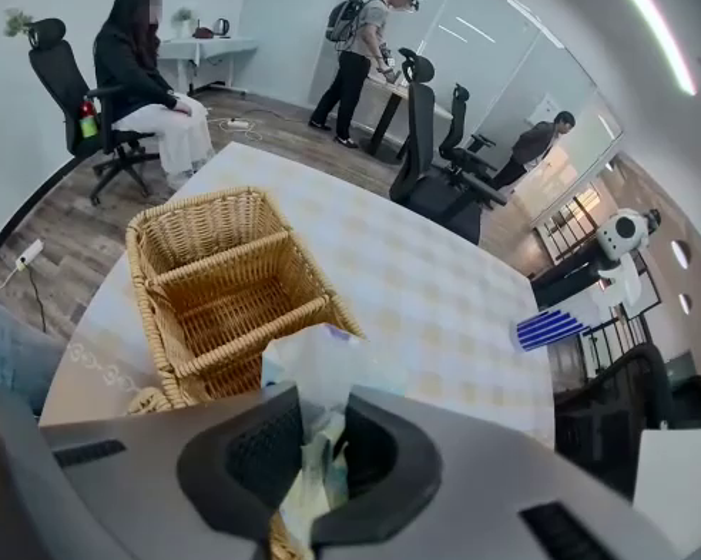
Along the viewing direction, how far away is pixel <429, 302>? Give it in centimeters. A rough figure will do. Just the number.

33

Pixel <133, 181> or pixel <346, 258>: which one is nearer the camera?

pixel <346, 258>

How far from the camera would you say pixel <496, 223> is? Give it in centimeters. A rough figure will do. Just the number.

273

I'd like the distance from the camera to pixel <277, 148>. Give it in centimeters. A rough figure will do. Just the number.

173

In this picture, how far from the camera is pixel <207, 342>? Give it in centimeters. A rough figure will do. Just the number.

18

